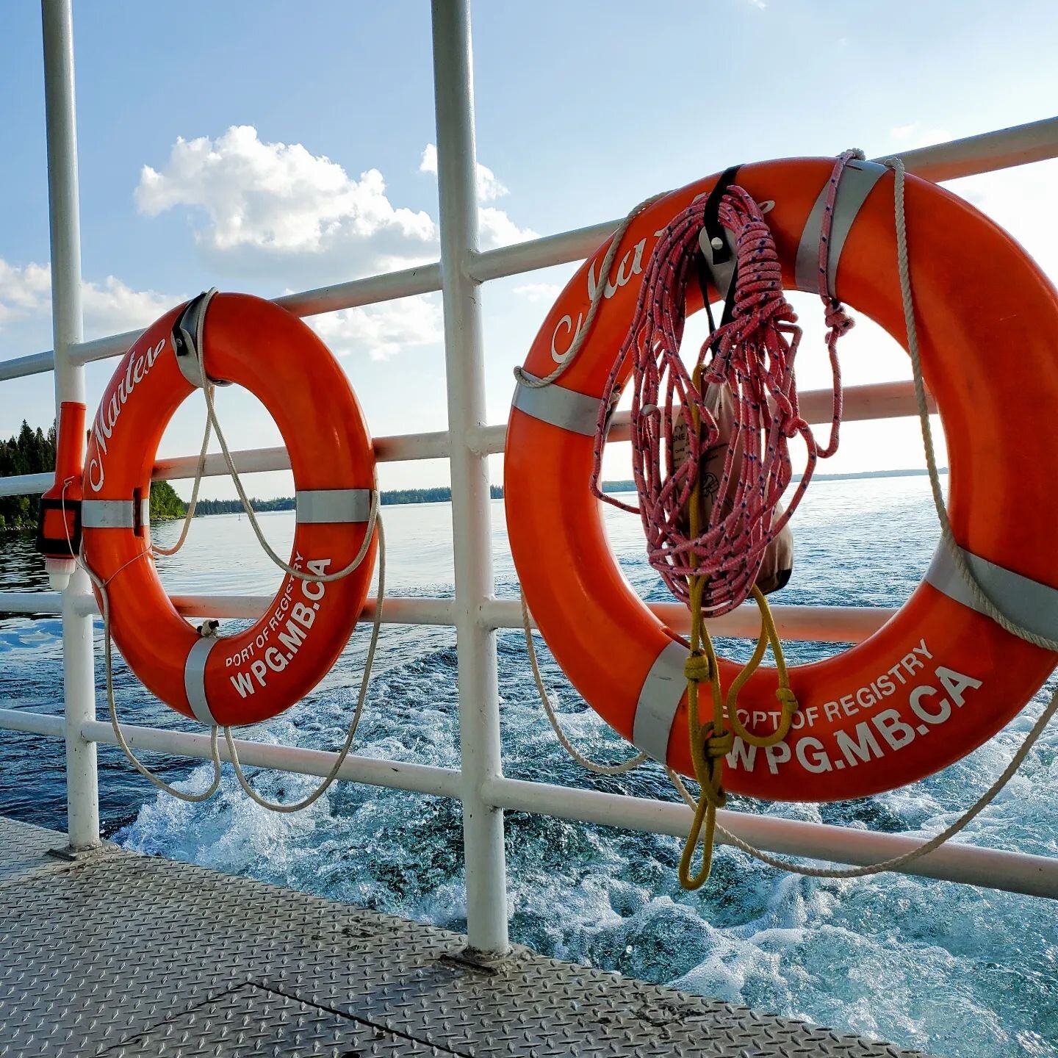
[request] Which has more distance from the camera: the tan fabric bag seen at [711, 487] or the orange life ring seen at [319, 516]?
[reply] orange life ring
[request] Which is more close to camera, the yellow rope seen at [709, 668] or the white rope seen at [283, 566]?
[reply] yellow rope
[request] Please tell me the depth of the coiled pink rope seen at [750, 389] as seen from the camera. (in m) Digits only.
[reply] 1.59
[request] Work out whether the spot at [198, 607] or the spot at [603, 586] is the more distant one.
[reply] spot at [198, 607]
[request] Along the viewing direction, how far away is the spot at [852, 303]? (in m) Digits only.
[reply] 1.64
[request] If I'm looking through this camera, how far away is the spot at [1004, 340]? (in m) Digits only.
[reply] 1.50
